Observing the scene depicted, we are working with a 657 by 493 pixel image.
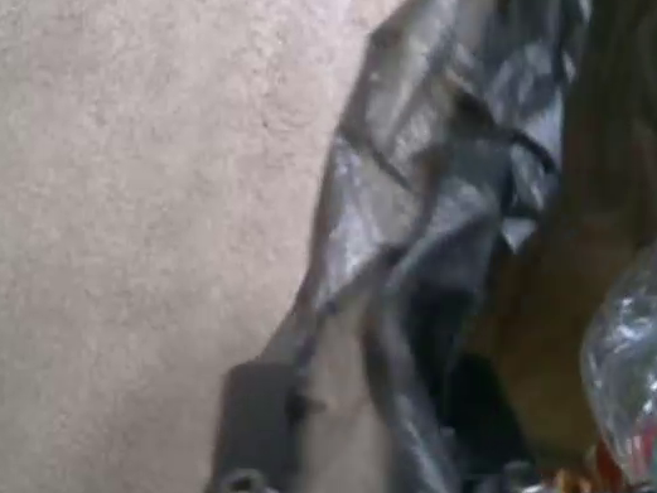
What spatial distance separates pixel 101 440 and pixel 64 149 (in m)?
0.15

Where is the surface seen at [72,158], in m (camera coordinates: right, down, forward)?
(-0.168, -0.043, 0.404)

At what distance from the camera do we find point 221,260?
0.41m

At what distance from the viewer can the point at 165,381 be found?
1.249 feet

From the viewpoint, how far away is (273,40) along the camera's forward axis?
0.46 m

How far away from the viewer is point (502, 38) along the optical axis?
14.2 centimetres

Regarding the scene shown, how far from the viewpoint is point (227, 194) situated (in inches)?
16.51

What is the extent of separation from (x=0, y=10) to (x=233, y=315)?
227mm

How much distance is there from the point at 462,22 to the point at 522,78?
17 millimetres

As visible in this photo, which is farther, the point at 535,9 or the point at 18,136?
the point at 18,136

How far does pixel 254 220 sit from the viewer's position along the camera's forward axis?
423mm

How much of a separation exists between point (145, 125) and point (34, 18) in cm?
9.8

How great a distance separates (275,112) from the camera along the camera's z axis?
0.44 meters

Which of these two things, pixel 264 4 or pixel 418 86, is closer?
pixel 418 86

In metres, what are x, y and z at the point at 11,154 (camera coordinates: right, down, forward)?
(-0.207, -0.045, 0.400)

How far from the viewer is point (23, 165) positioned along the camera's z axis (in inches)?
15.69

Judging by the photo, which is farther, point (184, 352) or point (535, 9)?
point (184, 352)

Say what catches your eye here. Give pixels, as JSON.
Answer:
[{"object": "dark bag", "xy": [411, 187]}]
